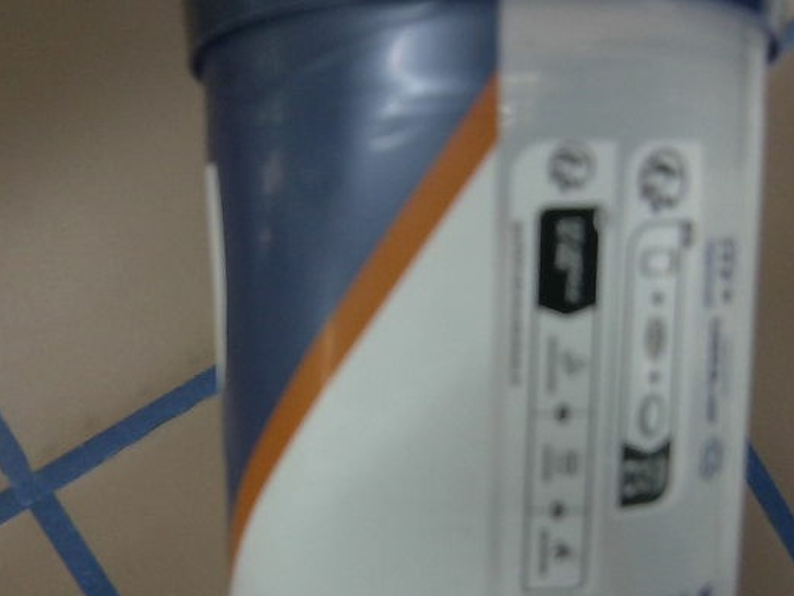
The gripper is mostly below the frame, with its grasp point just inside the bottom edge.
Query: Am I, at my fingertips, closer than 8 inches to the bucket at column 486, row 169?
Result: Yes.
